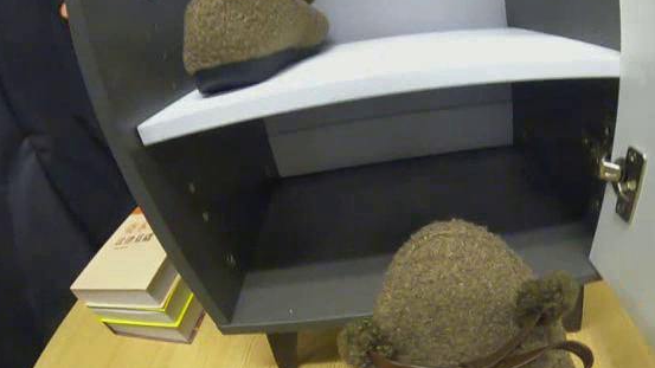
- So how far away from us is the spot at pixel (x=218, y=173) in this picture?
[1] 27.4 inches
[2] 55.1 inches
[3] 13.7 inches
- 3
- How far does the spot at pixel (x=634, y=292) lie from the point of view of this shot?
[1] 15.6 inches
[2] 7.7 inches
- 2
- between the spot at pixel (x=558, y=199) and the spot at pixel (x=456, y=1) which is further from camera
[1] the spot at pixel (x=558, y=199)
[2] the spot at pixel (x=456, y=1)
- 2
